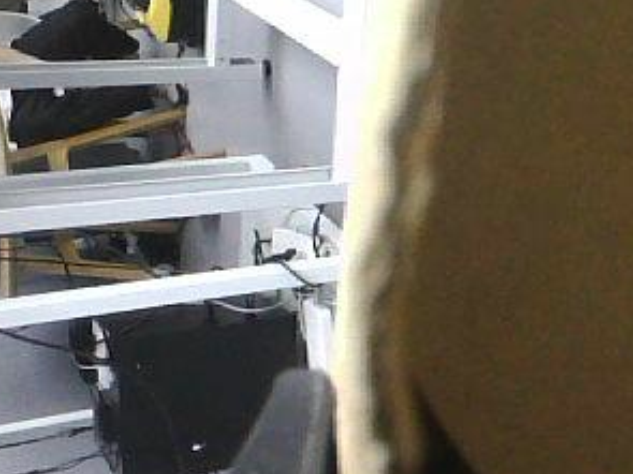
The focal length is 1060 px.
Estimate how far from the lens the spot at (196, 89) is. Measure in meters.
I'd estimate 3.52 meters.
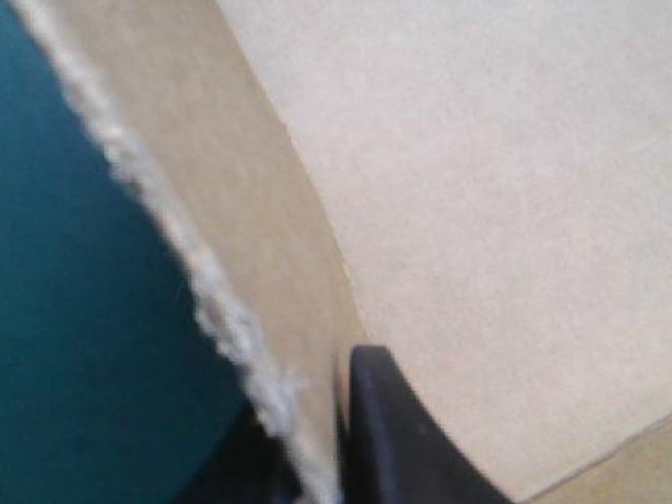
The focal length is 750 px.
Estimate how far from the lens the spot at (459, 455) is. Measure in meters.
I'd estimate 0.09 meters.
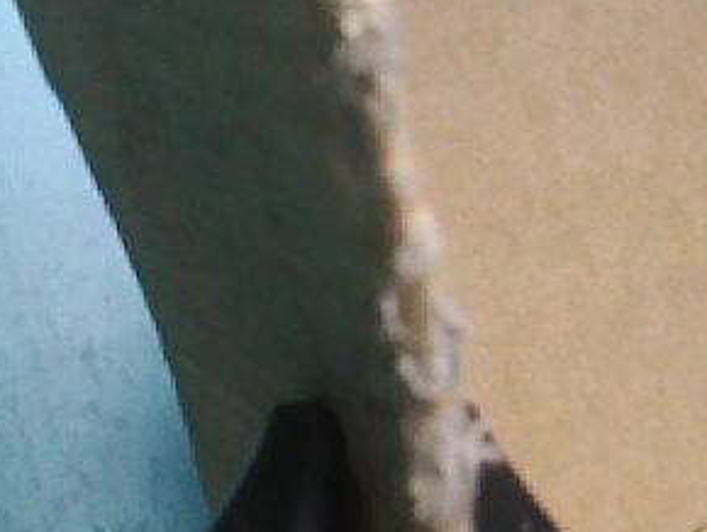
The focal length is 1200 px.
Estimate how far from the lens the spot at (396, 469) is. Measure in meters.
I'd estimate 0.10 meters.
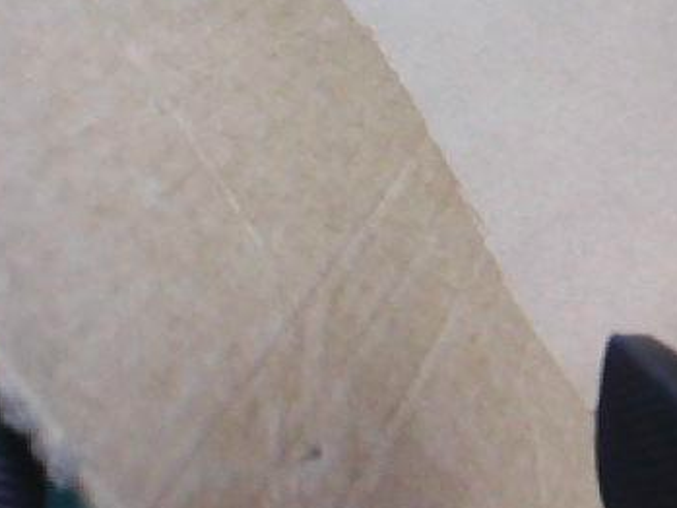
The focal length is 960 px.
Estimate how far from the lens the spot at (660, 8) is. Measure in meters.
I'd estimate 0.23 meters.
